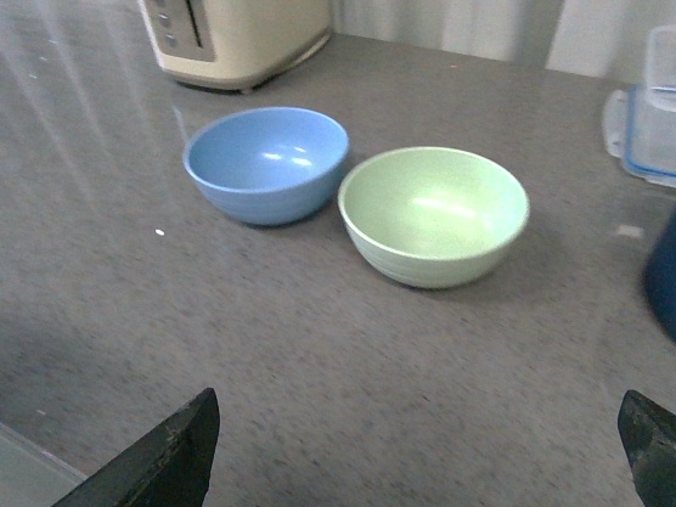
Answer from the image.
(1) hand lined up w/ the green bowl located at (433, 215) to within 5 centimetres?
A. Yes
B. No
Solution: B. No
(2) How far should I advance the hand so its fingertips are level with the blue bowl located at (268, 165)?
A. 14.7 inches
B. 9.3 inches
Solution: A. 14.7 inches
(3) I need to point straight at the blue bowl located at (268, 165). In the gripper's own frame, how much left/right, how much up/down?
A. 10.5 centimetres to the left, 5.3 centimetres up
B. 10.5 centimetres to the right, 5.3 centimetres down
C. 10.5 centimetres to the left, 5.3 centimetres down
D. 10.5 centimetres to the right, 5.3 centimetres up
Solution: C. 10.5 centimetres to the left, 5.3 centimetres down
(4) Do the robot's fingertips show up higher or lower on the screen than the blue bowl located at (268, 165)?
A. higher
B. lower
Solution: B. lower
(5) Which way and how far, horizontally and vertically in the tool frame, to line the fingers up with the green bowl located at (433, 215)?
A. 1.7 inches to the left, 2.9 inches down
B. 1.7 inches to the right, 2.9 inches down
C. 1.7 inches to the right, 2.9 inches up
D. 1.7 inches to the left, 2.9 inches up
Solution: B. 1.7 inches to the right, 2.9 inches down
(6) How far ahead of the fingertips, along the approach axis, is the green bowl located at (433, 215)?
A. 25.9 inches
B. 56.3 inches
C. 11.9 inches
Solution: C. 11.9 inches
